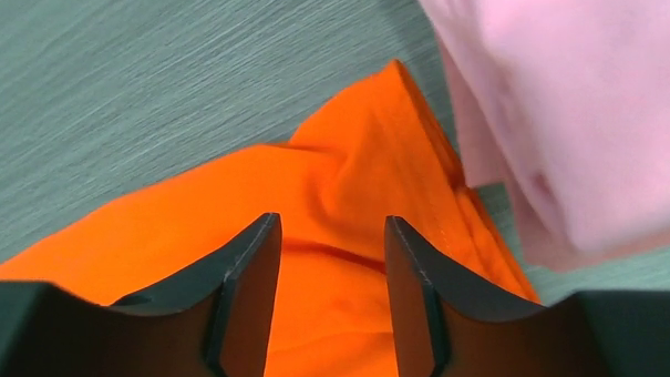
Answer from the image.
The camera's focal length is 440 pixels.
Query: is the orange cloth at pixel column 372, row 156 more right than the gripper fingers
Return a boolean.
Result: True
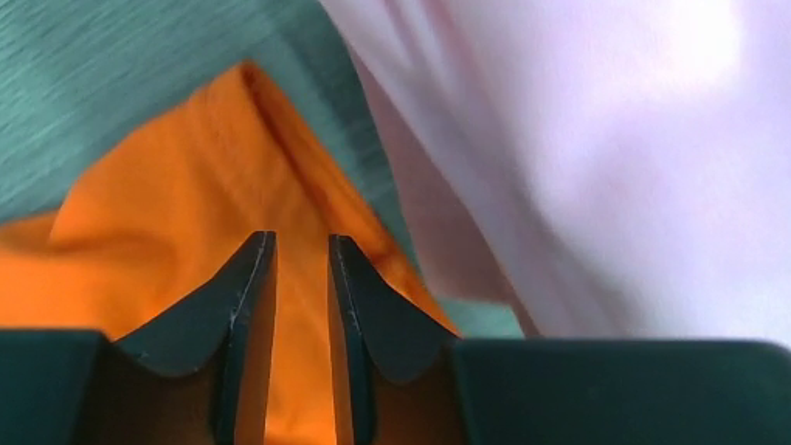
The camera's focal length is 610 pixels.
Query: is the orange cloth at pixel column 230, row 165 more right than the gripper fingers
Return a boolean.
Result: False
